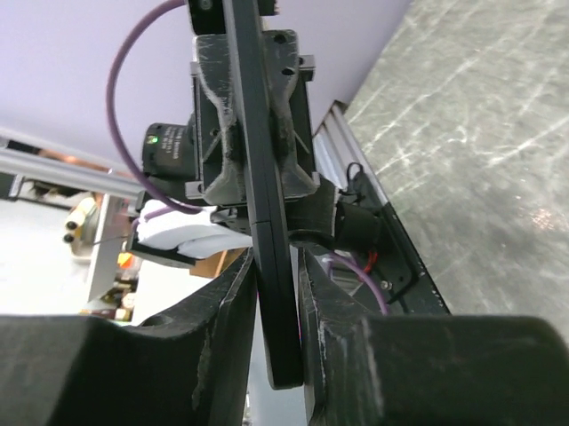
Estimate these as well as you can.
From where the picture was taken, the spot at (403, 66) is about 19.7 in away.
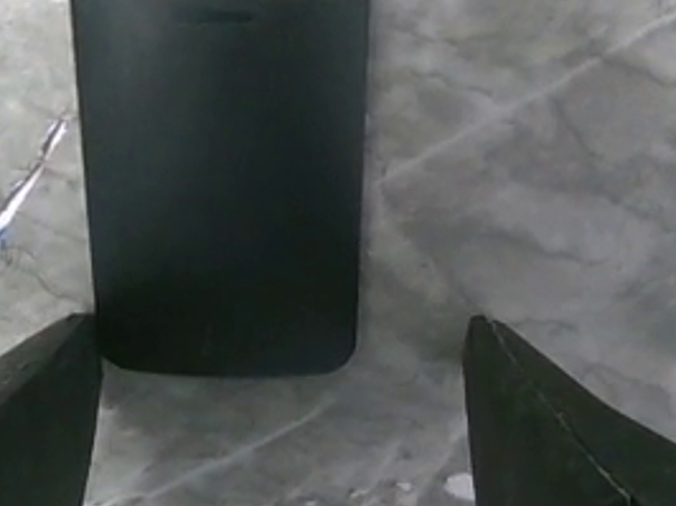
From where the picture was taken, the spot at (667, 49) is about 5.2 in away.
